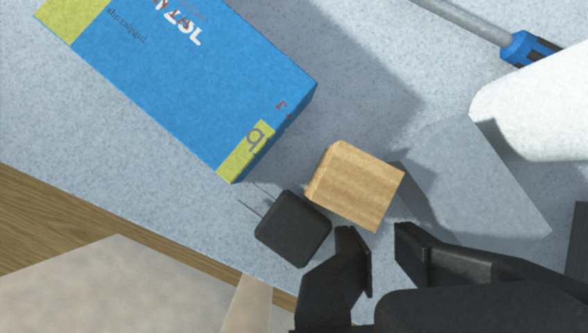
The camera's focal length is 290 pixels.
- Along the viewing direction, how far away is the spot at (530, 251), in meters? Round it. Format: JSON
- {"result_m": 0.18}
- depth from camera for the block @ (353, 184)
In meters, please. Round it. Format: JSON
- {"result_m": 0.13}
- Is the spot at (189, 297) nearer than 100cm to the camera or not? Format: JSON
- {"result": true}
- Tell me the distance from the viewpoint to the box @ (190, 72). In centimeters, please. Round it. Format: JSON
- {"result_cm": 14}
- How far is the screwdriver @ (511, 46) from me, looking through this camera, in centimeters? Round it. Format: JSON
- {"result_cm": 17}
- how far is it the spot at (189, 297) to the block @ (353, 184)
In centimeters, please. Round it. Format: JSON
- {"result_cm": 73}
